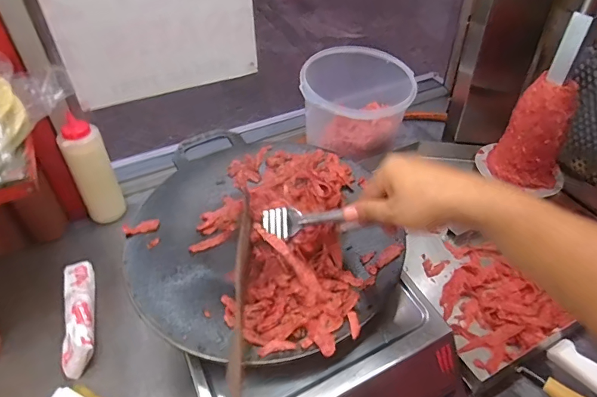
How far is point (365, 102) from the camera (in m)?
0.748
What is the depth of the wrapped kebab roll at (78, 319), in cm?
60.6
